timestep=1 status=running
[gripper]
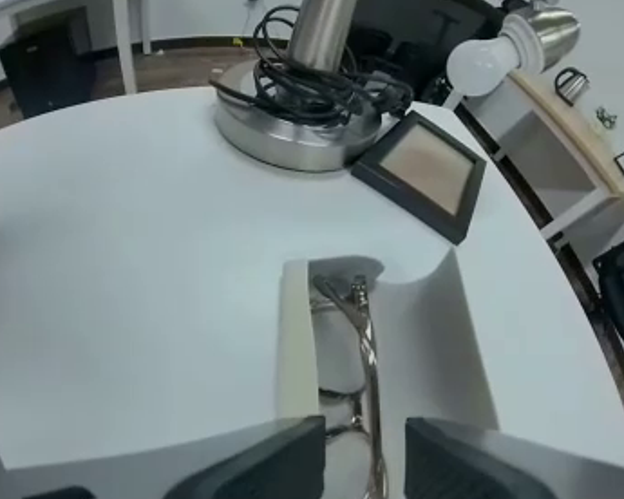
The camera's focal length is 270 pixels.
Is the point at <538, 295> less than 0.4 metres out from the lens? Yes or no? Yes
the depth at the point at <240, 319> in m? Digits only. 0.16
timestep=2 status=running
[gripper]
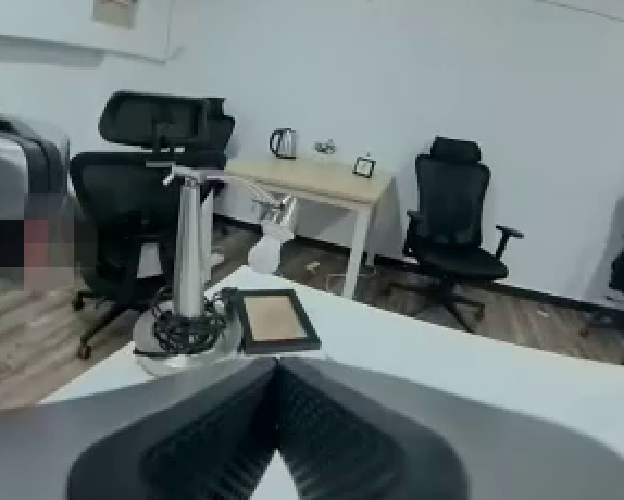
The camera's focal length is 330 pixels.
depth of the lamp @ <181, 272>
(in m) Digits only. 0.40
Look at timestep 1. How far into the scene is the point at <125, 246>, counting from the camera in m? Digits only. 0.17
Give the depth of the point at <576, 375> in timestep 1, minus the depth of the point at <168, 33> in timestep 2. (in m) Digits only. -2.38
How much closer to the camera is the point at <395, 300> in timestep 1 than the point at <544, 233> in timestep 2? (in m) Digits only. 2.04
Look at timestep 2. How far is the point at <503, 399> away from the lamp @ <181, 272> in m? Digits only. 0.49
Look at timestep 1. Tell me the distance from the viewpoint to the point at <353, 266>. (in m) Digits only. 0.19
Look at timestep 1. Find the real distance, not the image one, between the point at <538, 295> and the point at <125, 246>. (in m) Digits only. 0.36
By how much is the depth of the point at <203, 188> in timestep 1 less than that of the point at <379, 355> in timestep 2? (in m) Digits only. 0.31
